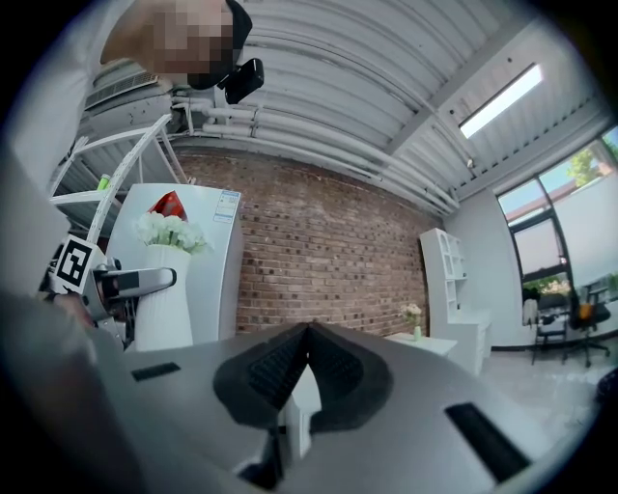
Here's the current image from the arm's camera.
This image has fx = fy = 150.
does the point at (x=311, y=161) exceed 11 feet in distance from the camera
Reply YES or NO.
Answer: NO.
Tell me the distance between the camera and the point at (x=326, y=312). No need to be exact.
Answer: Approx. 4 feet.
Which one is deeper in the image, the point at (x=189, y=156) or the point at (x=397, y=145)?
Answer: The point at (x=397, y=145).
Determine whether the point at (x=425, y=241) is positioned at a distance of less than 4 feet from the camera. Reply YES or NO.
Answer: NO.
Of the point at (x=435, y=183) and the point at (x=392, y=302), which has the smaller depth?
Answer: The point at (x=392, y=302).
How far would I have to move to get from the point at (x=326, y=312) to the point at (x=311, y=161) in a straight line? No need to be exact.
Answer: Approx. 5 feet.
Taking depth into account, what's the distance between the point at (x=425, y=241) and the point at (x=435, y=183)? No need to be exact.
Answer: Approx. 4 feet.
